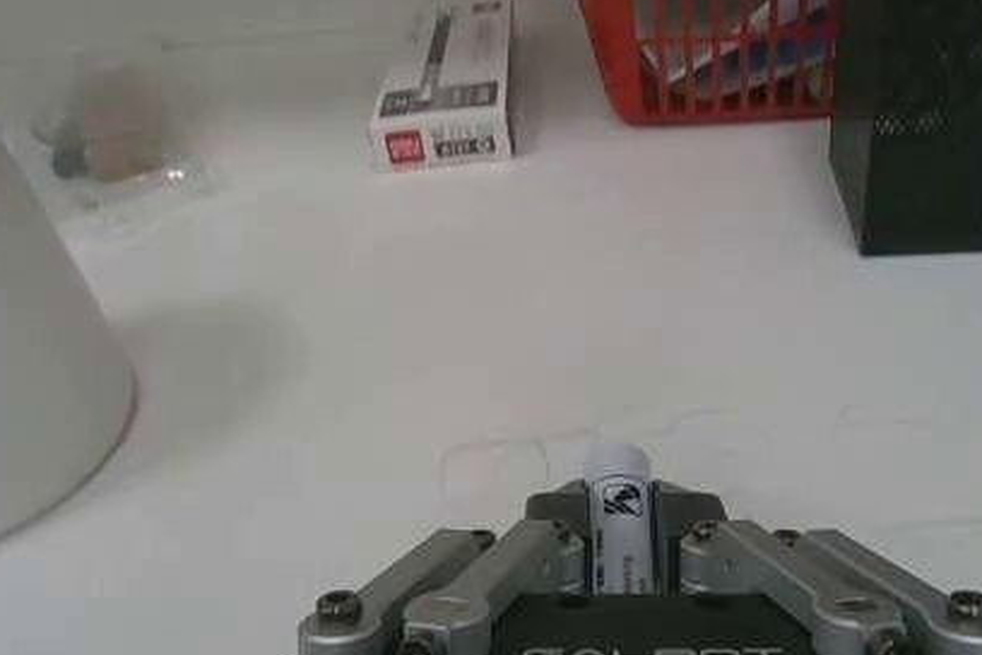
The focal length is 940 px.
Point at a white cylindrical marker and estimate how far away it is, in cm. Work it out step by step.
Location: (619, 482)
Opposite edges: (590, 520), (650, 517)
Span in the image = sqrt((650 - 590)^2 + (520 - 517)^2) = 60 px
Physical span: about 1.3 cm
Distance from the camera = focal length * physical span / span in the image = 940 * 1.3 / 60 = 20.4 cm
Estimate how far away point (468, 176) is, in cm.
38.6
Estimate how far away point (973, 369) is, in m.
0.261
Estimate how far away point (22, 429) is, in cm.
24.1
